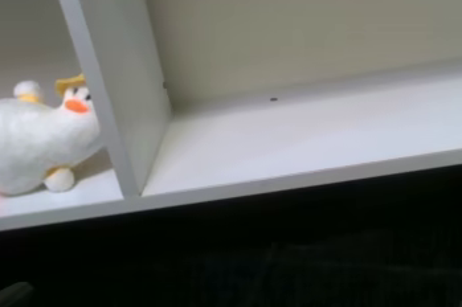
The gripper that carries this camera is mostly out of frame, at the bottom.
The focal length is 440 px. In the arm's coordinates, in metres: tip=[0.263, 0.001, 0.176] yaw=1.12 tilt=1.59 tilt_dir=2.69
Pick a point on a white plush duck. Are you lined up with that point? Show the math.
White plush duck: pixel (31, 139)
Where the gripper would land if lowered straight down: below the image
Gap right in the image ≈ -0.176 m
Gap up in the image ≈ 0.219 m
Image right, in the arm's axes = (cos(yaw), sin(yaw)) = (cos(1.12), sin(1.12)) = (0.436, 0.900)
Image up, in the arm's axes = (-sin(yaw), cos(yaw)) = (-0.900, 0.436)
Move = gap right · image right + gap up · image up = -0.176 · (0.436, 0.900) + 0.219 · (-0.900, 0.436) = (-0.274, -0.063) m
Target = tip + move = (0.263, 0.001) + (-0.274, -0.063) = (-0.011, -0.062) m
Distance to move = √((-0.274)² + (-0.063)²) = 0.281 m
Lined up (within 0.02 m)? 0.281 ≥ 0.02, so no
